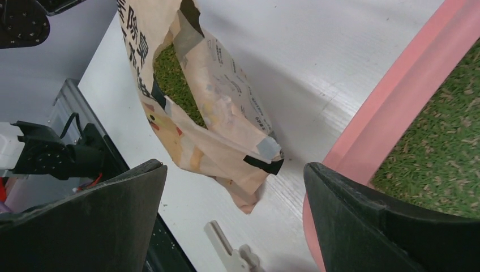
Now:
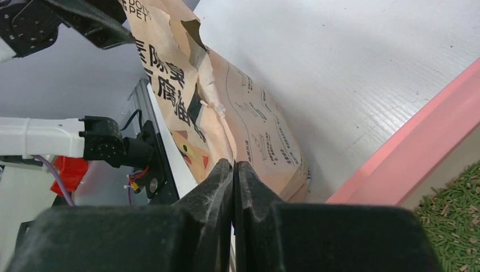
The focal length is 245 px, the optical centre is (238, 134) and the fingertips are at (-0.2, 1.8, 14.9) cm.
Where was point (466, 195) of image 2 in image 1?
[418, 133]
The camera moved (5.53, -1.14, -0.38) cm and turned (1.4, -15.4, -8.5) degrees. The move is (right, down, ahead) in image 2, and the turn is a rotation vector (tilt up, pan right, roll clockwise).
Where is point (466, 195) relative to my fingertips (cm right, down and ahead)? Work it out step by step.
In image 1: (418, 133)
Lens distortion: small
Corrected for the turn = (418, 133) rotated by (-1.4, 15.4, 8.5) degrees = (545, 180)
Parallax in x = 545 - 466 = 79 px
Pixels from centre = 545 - 238 = 307 px
Depth = (focal length × move right - pixels from centre × move ahead) / parallax = (245 × 5.53 - 307 × (-0.38)) / 79 = (1354.85 - (-116.66)) / 79 = 1471.51 / 79 = 18.6 cm
Right of the camera ≈ 17.6 cm
Down from the camera ≈ 4.7 cm
Offset = (right, down, depth) - fingertips = (17.6, 4.7, 18.6) - (-0.2, 1.8, 14.9) = (17.8, 2.9, 3.7) cm
Between the fingers? no
